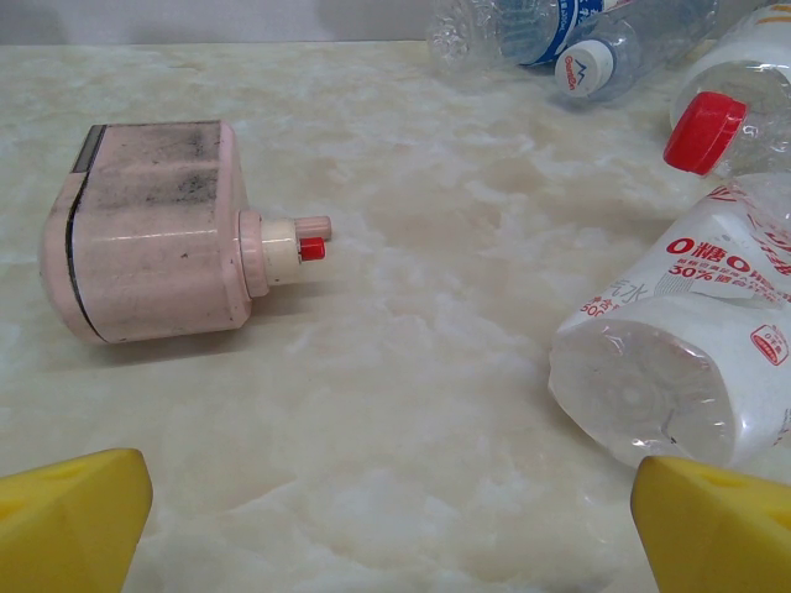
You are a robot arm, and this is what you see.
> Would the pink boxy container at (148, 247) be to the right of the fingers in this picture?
No.
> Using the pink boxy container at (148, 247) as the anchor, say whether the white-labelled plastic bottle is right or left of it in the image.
Right.
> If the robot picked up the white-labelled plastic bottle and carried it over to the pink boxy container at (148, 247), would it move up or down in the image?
Up.
